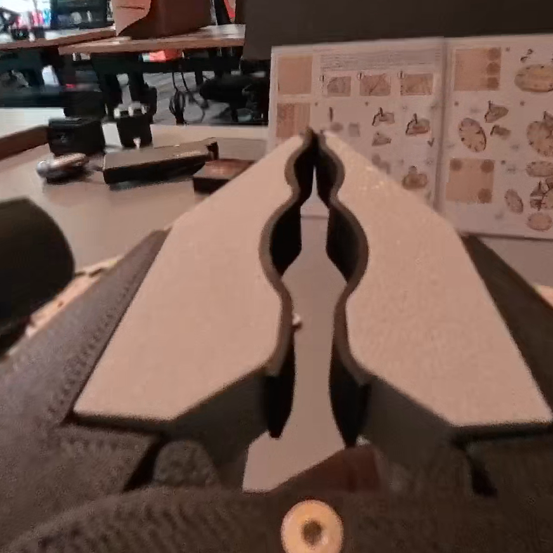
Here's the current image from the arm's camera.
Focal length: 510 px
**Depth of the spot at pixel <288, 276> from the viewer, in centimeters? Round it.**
41 cm from the camera.

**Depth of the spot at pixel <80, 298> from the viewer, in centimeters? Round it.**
9 cm from the camera.

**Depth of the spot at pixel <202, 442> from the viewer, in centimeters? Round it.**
7 cm from the camera.

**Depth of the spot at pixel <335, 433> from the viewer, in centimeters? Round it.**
27 cm from the camera.

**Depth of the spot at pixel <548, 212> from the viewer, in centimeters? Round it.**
40 cm from the camera.

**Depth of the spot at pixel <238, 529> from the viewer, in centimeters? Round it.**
6 cm from the camera.

